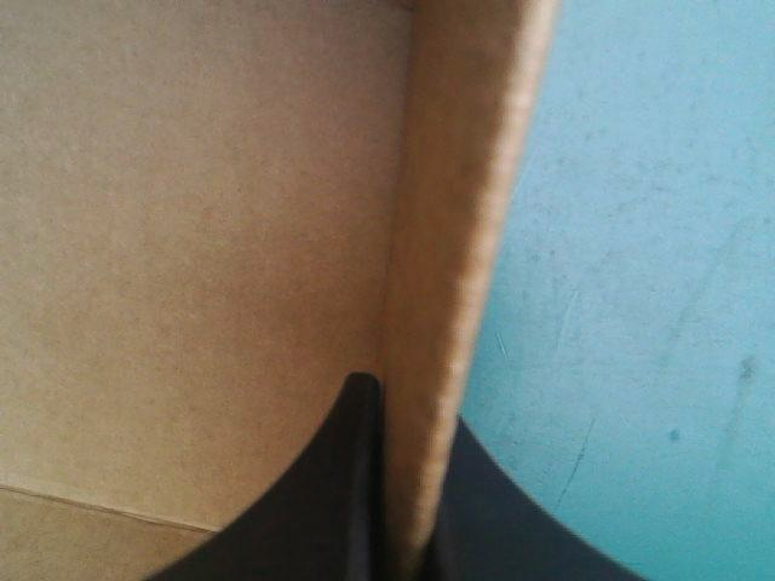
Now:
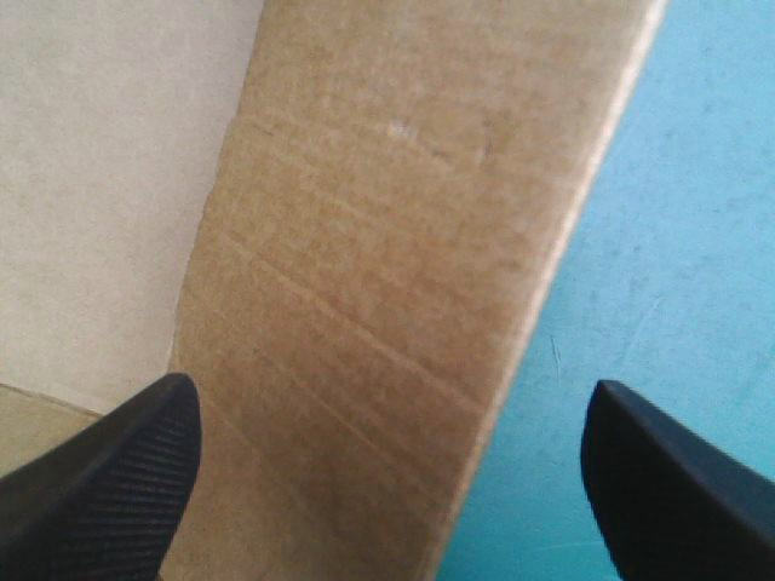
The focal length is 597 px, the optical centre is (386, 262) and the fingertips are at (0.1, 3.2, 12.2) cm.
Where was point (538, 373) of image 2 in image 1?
[489, 366]
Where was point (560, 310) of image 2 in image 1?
[499, 310]
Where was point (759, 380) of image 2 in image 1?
[674, 349]
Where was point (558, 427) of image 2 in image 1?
[514, 410]
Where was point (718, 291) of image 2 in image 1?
[625, 278]
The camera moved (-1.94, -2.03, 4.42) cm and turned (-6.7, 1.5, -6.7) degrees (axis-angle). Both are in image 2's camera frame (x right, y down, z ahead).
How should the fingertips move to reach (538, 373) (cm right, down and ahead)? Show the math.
Same point in image 1: (489, 366)
Lens distortion: small
Corrected for the turn = (489, 366) rotated by (6.7, -1.5, 6.7) degrees = (463, 305)
Shift in x = 463 − 538 = -75 px
Pixels from centre = 463 − 386 = 77 px
Depth = (focal length × move right − pixels from centre × move ahead) / shift = (597 × (-1.94) − 77 × 4.42) / (-75) = (-1158.18 − 340.34) / (-75) = -1498.52 / (-75) = 20.0 cm
Right of the camera = (x − centre x) × depth / focal length = (538 − 386) × 20.0 / 597 = 5.1 cm
Down from the camera = (y − centre y) × depth / focal length = (373 − 262) × 20.0 / 597 = 3.7 cm
Offset = (right, down, depth) − fingertips = (5.1, 3.7, 20.0) − (0.1, 3.2, 12.2) = (5.0, 0.5, 7.8) cm
Would the fingertips close on that exact spot? no
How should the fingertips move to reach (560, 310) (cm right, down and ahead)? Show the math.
Same point in image 1: (499, 310)
Lens distortion: small
Corrected for the turn = (499, 310) rotated by (6.7, -1.5, 6.7) degrees = (480, 252)
Shift in x = 480 − 560 = -80 px
Pixels from centre = 480 − 386 = 94 px
Depth = (focal length × move right − pixels from centre × move ahead) / shift = (597 × (-1.94) − 94 × 4.42) / (-80) = (-1158.18 − 415.48) / (-80) = -1573.66 / (-80) = 19.7 cm
Right of the camera = (x − centre x) × depth / focal length = (560 − 386) × 19.7 / 597 = 5.7 cm
Down from the camera = (y − centre y) × depth / focal length = (310 − 262) × 19.7 / 597 = 1.6 cm
Offset = (right, down, depth) − fingertips = (5.7, 1.6, 19.7) − (0.1, 3.2, 12.2) = (5.6, -1.6, 7.5) cm
Would the fingertips close on that exact spot? no
